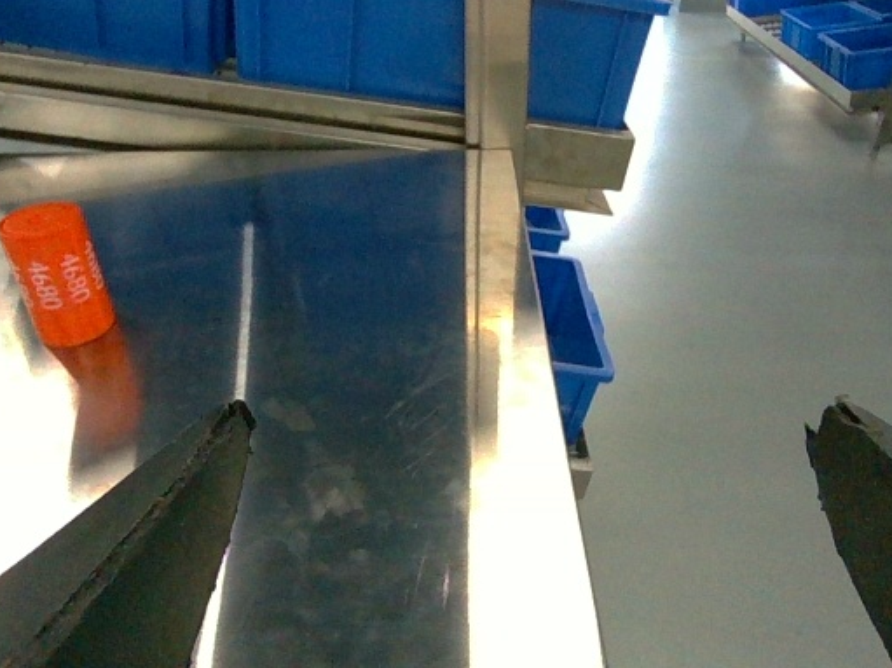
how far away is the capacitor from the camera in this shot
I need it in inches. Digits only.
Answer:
16.9
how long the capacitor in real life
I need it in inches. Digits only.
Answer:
3.7
